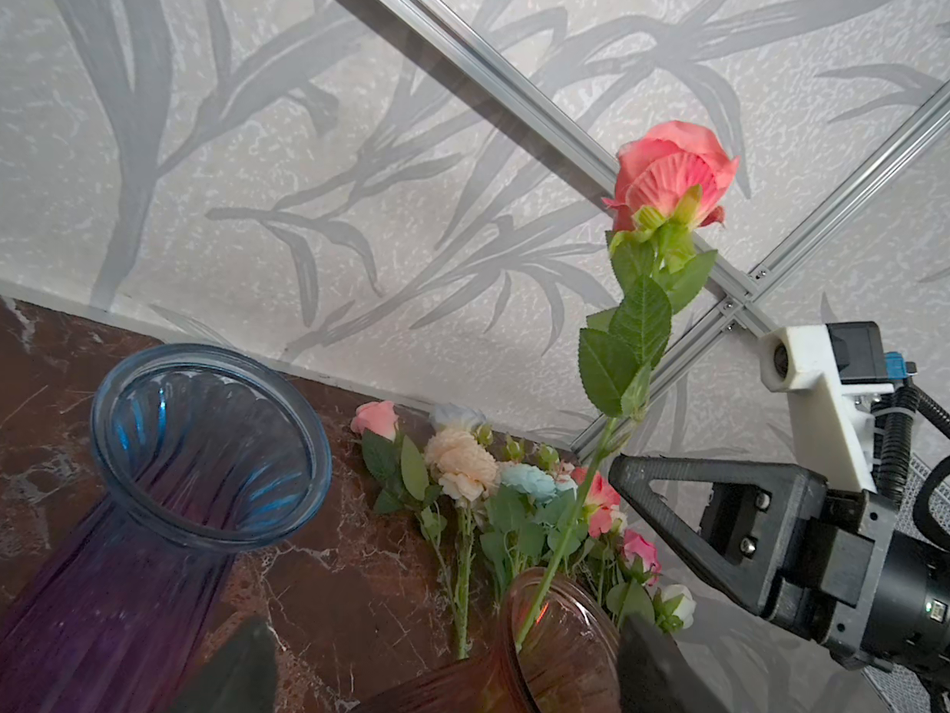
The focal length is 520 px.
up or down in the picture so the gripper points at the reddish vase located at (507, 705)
down
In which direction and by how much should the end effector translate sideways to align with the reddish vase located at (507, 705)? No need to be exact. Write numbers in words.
three centimetres right
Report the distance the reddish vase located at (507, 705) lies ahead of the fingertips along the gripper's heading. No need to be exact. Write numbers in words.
nine centimetres
